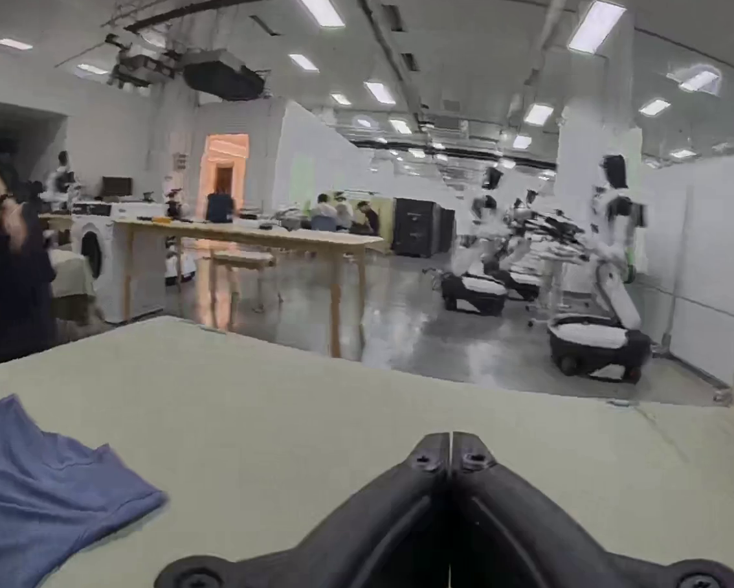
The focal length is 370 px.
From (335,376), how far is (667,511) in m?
0.815

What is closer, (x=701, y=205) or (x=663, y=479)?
(x=663, y=479)

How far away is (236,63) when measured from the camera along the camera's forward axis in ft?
18.596

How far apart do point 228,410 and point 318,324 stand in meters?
2.323

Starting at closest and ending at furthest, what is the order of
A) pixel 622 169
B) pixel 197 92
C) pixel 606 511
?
1. pixel 606 511
2. pixel 622 169
3. pixel 197 92

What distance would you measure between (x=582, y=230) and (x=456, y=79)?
7.719 m

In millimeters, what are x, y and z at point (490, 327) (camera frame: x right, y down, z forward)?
(1150, 321, 3302)

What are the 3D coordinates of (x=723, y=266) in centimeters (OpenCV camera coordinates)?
(259.0, -19.0, 179.9)

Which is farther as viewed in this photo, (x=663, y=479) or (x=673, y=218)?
(x=673, y=218)

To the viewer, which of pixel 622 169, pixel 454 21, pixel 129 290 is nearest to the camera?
pixel 622 169

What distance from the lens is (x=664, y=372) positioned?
2.125 metres

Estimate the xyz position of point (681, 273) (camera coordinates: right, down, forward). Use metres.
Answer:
(2.650, -0.161, 2.314)

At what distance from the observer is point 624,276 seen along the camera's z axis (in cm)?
205.9

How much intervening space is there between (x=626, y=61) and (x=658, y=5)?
3.942 feet

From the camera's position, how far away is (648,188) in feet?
9.514

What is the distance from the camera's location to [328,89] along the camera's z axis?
8.067 meters

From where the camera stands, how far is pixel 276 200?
7.041 metres

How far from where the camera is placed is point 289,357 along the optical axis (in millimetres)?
1069

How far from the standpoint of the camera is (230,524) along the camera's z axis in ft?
1.406

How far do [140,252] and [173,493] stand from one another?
242.6cm

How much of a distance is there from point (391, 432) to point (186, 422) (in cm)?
41.6

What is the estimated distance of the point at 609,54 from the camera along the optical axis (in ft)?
14.111

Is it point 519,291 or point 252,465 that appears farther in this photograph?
point 519,291
